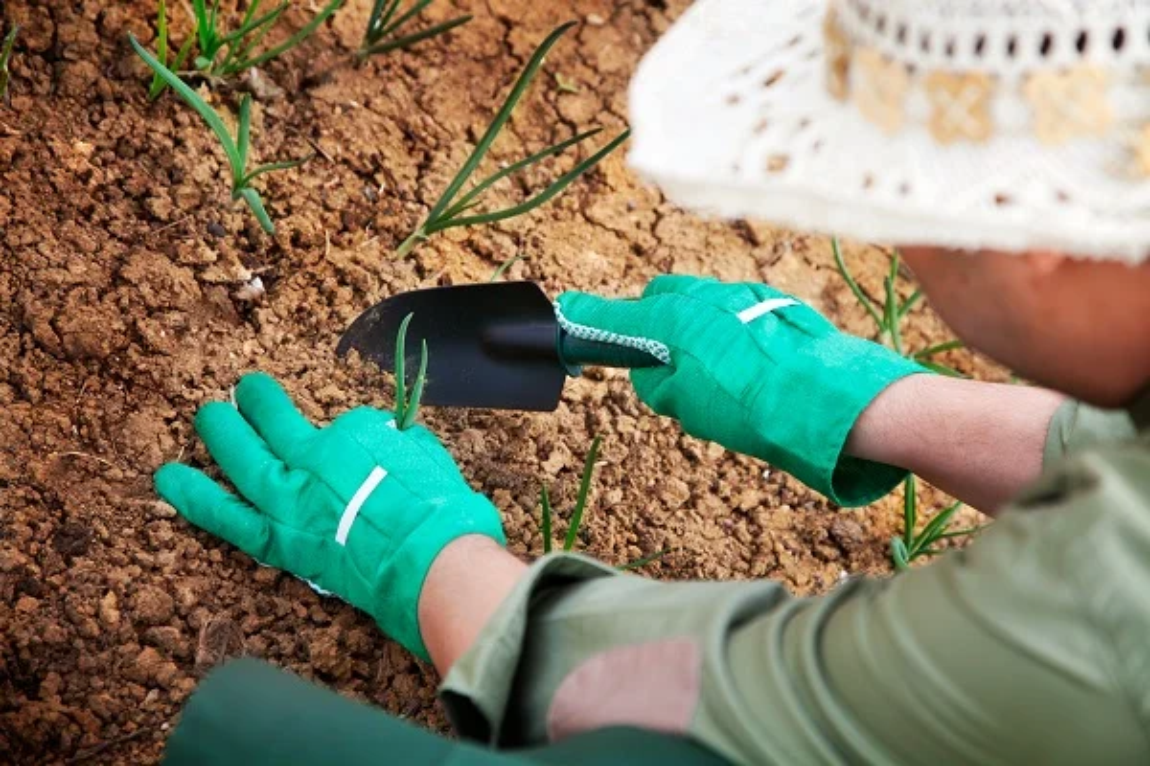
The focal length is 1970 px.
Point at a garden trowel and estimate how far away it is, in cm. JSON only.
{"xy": [485, 343], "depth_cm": 115.5}
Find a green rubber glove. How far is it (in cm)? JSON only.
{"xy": [752, 376], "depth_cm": 111.9}
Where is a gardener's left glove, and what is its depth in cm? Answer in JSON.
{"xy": [332, 500], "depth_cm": 104.6}
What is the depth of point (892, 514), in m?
1.23
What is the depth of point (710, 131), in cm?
83.1
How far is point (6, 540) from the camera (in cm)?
102.1
